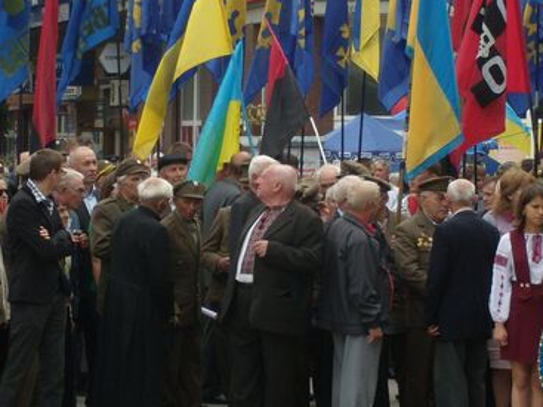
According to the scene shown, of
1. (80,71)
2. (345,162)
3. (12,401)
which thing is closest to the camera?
(12,401)

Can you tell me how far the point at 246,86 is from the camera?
24.8m

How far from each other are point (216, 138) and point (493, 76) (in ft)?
8.62

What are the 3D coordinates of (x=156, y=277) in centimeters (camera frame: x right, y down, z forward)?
(-79, 51, 1576)

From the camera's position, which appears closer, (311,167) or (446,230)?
(446,230)

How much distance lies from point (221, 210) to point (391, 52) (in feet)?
29.8

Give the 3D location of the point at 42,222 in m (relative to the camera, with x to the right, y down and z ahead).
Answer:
(-1.42, 0.12, 14.23)

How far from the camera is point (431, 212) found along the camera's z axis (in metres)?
15.7

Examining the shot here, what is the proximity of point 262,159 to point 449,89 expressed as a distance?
2072 mm

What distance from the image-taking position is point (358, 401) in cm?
1523

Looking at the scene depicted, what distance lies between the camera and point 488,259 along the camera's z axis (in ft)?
49.5

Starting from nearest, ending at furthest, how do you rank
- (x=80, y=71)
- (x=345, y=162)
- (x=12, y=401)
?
1. (x=12, y=401)
2. (x=345, y=162)
3. (x=80, y=71)

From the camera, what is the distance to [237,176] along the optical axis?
723 inches

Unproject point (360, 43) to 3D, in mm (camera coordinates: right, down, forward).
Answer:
(999, -1799, 25901)

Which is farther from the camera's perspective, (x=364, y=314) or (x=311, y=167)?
(x=311, y=167)

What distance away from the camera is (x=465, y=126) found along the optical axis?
1791 cm

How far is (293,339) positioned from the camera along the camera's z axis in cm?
1533

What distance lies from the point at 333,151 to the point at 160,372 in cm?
1709

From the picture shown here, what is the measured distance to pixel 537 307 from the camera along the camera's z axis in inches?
579

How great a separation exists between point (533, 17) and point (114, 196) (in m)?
7.26

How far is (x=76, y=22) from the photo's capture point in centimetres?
2499

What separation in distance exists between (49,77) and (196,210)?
728 cm

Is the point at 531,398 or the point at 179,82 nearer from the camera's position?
the point at 531,398
